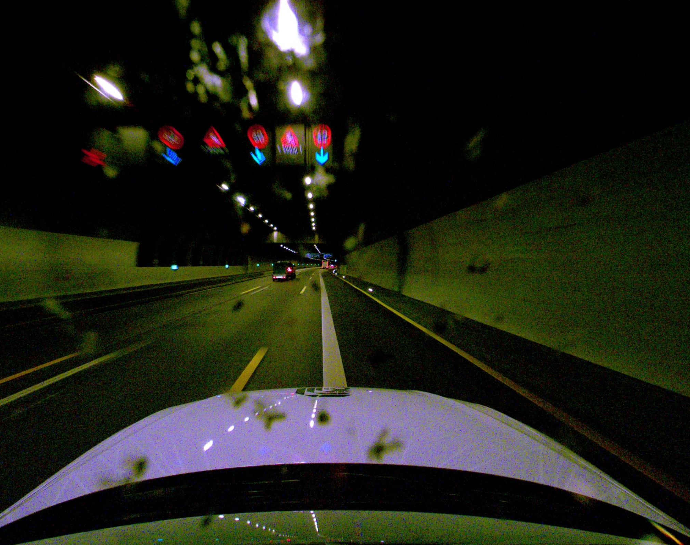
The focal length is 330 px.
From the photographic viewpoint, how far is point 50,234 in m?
14.3

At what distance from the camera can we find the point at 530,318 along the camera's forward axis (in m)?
6.85

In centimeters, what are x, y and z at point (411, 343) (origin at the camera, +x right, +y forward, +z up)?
(126, 674, -136)

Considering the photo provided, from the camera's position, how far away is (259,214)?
39.0 m

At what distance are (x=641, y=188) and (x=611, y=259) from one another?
1.04 meters

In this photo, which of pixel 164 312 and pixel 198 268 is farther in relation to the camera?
pixel 198 268

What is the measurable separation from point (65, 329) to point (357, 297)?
11.4m

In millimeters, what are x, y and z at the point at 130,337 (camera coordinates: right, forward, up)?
(-4615, 6823, -1388)

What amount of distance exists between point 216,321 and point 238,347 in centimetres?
325

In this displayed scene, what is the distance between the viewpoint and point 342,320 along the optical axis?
9434 mm

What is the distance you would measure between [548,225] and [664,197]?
208 centimetres

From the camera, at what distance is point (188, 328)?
8007mm

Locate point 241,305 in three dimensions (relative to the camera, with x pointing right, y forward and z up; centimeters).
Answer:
(-403, 1256, -126)

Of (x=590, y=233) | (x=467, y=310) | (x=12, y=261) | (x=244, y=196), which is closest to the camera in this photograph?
(x=590, y=233)

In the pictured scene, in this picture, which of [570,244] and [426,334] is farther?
[426,334]

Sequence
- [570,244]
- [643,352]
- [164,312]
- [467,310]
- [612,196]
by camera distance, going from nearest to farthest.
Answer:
[643,352], [612,196], [570,244], [467,310], [164,312]

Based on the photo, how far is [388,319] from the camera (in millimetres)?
9594

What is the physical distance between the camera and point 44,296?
45.5 ft

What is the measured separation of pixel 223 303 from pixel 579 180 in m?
12.0

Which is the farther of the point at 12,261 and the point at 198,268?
the point at 198,268

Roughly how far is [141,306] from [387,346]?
10.4m

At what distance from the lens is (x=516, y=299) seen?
24.2 ft

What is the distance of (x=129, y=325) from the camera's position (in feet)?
27.3
